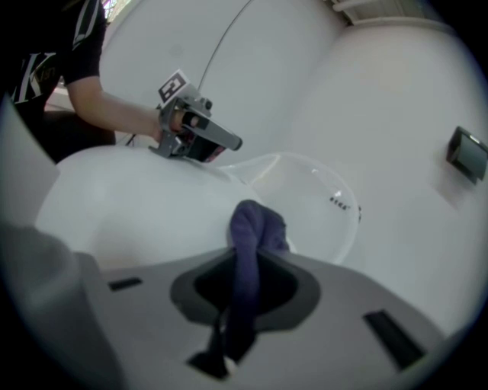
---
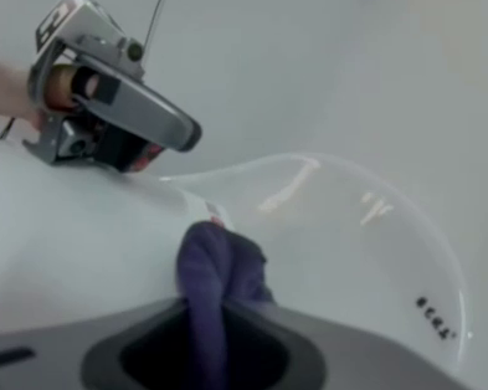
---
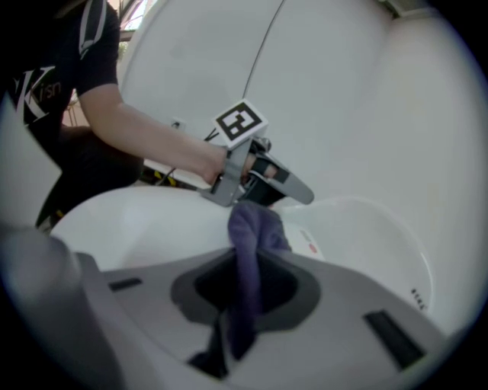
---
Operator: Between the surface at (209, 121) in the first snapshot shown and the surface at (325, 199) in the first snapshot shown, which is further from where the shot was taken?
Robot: The farther one is the surface at (325, 199) in the first snapshot shown.
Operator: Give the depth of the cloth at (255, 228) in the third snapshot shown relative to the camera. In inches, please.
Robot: Depth: 4.3in.
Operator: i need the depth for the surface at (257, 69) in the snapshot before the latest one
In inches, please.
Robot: Maybe 25.3in.
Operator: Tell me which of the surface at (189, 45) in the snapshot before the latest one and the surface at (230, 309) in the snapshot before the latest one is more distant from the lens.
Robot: It would be the surface at (189, 45) in the snapshot before the latest one.
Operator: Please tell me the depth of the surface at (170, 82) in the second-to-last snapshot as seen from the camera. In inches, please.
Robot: Approximately 22.9in.
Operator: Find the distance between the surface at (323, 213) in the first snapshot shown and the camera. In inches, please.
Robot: Approximately 8.9in.
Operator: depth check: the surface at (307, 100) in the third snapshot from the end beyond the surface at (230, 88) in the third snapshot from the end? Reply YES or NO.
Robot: YES
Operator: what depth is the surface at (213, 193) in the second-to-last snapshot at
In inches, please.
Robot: Somewhere near 12.4in.
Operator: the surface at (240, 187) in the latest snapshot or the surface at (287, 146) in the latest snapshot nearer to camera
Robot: The surface at (240, 187) in the latest snapshot, it seems.
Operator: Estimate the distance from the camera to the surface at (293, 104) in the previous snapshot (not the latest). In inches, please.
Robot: That's 28.2in.
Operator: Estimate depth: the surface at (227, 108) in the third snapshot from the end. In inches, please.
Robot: About 25.7in from the camera.
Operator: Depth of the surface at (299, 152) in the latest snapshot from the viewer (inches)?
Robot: Maybe 24.9in.
